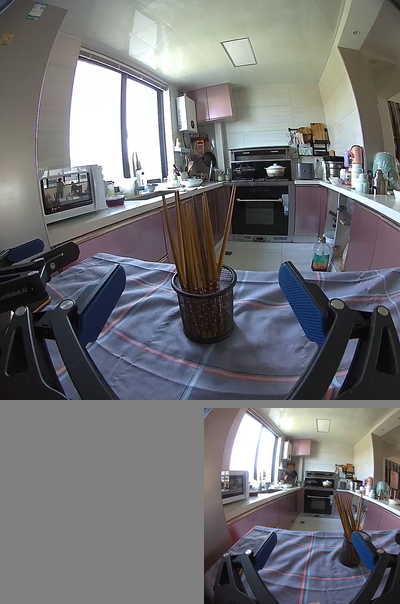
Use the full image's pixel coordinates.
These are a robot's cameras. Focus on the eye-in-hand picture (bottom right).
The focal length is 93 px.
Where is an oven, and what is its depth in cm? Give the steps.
Location: (318, 502)
Endpoints: (317, 516), (319, 488)
Size in pixels = sqrt((319 - 317)^2 + (516 - 488)^2) = 28 px
Physical size: about 78.3 cm
Distance = focal length * physical size / size in pixels = 93 * 78.3 / 28 = 260.1 cm
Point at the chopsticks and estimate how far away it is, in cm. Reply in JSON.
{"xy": [346, 516], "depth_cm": 26.4}
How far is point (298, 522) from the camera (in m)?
2.176
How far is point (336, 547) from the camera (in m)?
0.329
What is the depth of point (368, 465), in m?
1.679
